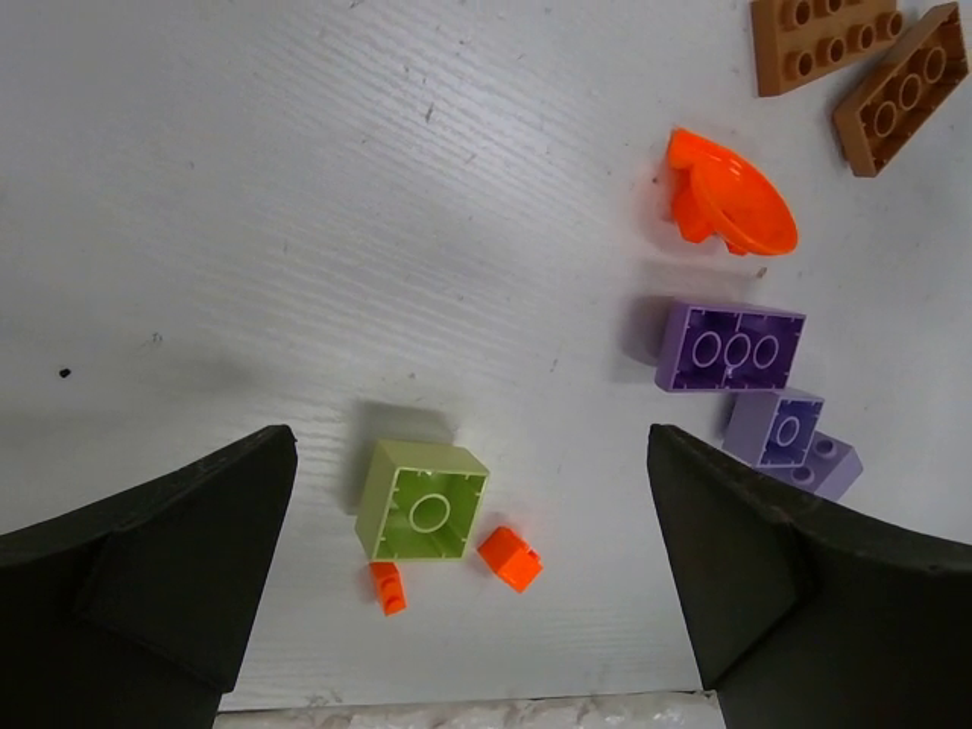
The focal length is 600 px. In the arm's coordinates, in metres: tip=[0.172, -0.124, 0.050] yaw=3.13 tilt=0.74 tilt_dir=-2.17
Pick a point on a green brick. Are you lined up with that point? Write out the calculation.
Green brick: at (422, 486)
Where the gripper would land, going straight down: (409, 389)
Offset right in the picture: about -0.004 m
Offset up in the picture: about -0.025 m
Picture right, in the arm's axes = (cos(yaw), sin(yaw)) = (cos(3.13), sin(3.13)) = (-1.000, 0.012)
Picture up, in the arm's axes = (-sin(yaw), cos(yaw)) = (-0.012, -1.000)
Move = offset right * picture right + offset up * picture up = -0.004 * (-1.000, 0.012) + (-0.025) * (-0.012, -1.000) = (0.004, 0.025) m
Target = tip + move = (0.172, -0.124) + (0.004, 0.025) = (0.176, -0.099) m
Distance to move = sqrt(0.004^2 + 0.025^2) = 0.025 m
Lined up (within 0.02 m)? 0.025 >= 0.02, so no
